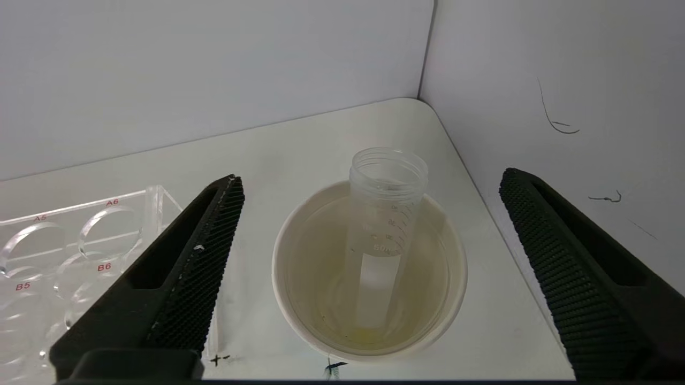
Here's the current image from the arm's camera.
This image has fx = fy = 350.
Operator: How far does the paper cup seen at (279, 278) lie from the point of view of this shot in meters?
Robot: 0.14 m.
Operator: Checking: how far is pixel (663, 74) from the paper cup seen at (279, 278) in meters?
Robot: 0.15 m.
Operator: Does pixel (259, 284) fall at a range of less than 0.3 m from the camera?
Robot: Yes.
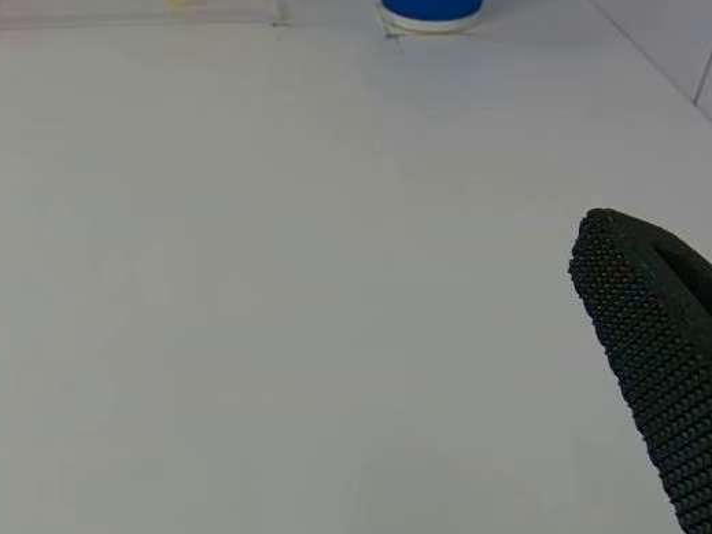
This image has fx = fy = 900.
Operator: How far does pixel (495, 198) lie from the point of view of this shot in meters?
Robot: 0.40 m.
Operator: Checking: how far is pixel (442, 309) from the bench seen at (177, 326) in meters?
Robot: 0.10 m.
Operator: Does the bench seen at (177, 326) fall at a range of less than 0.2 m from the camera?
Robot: No.
